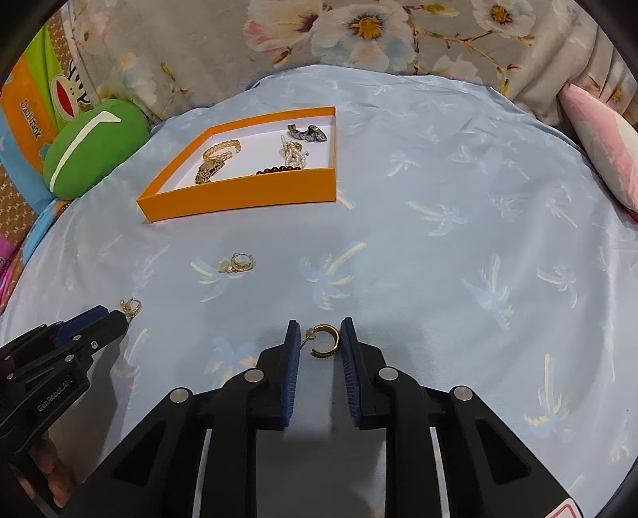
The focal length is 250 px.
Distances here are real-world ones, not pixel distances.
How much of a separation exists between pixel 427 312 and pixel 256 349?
0.097 metres

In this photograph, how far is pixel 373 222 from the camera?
0.179 metres

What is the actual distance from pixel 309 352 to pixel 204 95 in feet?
2.127

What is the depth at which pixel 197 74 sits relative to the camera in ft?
1.316

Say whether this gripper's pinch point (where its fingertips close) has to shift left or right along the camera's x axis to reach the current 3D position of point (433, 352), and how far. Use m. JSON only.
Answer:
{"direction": "right", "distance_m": 0.057}

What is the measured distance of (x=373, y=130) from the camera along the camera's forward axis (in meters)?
0.293

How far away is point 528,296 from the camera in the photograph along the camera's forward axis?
12.1 cm

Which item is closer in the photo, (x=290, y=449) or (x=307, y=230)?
(x=290, y=449)

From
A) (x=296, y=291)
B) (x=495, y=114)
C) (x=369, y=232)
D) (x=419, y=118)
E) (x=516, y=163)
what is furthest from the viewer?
(x=495, y=114)

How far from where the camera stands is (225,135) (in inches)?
13.16

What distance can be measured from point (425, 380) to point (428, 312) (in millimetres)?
39

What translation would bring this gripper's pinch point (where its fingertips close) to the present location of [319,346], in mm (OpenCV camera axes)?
(-2, 4, -5)

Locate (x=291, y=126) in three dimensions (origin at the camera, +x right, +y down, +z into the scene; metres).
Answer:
(-0.042, -0.202, 0.309)

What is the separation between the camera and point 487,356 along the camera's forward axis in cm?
10.5

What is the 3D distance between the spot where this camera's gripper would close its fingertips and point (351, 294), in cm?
3.0

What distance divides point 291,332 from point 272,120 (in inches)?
13.02

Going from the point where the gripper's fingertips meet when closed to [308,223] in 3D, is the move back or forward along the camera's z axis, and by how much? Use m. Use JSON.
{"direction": "forward", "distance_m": 0.056}

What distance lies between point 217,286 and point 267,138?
0.840ft

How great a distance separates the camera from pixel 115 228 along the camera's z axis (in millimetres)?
231

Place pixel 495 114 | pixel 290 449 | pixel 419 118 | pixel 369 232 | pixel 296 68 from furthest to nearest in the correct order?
pixel 296 68 → pixel 495 114 → pixel 419 118 → pixel 369 232 → pixel 290 449

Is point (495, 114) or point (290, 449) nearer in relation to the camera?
point (290, 449)

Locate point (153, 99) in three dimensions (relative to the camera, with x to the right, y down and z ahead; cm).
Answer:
(-44.9, -45.4, 42.9)

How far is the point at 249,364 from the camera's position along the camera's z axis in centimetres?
12.0

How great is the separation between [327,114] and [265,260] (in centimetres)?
26.6

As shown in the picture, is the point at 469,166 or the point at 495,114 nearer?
the point at 469,166

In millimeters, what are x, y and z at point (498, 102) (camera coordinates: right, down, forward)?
(406, -379, 355)

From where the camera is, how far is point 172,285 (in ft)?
0.528
